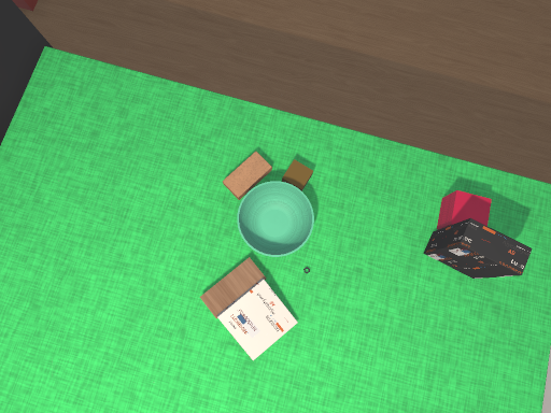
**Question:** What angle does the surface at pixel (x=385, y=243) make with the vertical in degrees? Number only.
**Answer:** 90

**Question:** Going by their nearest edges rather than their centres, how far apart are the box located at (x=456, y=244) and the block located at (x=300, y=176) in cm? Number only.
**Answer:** 23.2

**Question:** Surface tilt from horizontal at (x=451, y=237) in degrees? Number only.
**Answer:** 90

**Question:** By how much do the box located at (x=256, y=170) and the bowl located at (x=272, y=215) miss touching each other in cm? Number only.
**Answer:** 1.8

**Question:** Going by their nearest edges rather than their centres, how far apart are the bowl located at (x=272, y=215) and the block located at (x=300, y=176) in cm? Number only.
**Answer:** 1.2

